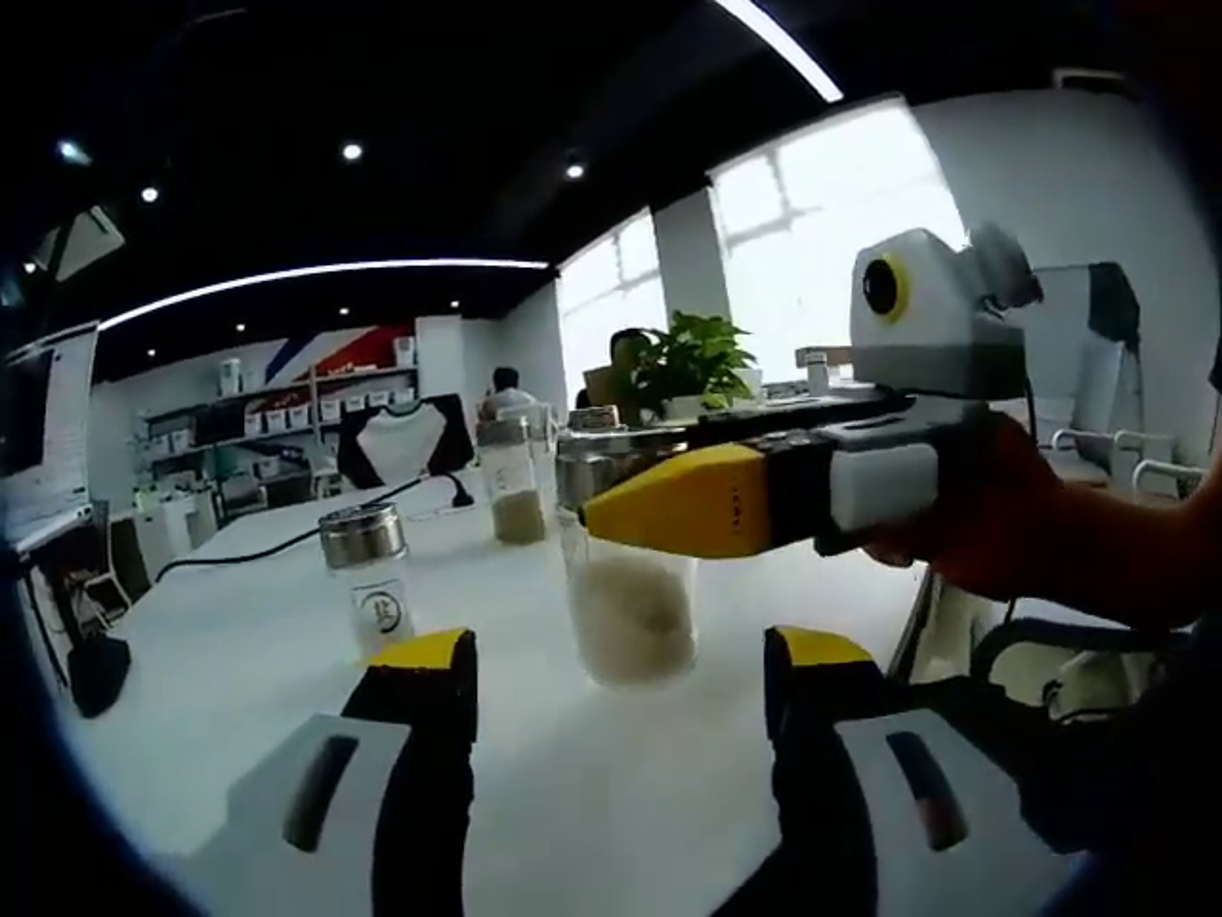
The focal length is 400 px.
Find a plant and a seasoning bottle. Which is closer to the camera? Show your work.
Plant: at (694, 358), depth ≈ 100.1 cm
Seasoning bottle: at (363, 535), depth ≈ 15.0 cm
Compare the depths: 15.0 < 100.1
Closer to the camera: seasoning bottle
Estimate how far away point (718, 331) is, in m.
1.005
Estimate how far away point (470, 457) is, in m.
1.196
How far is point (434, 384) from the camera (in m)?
4.712
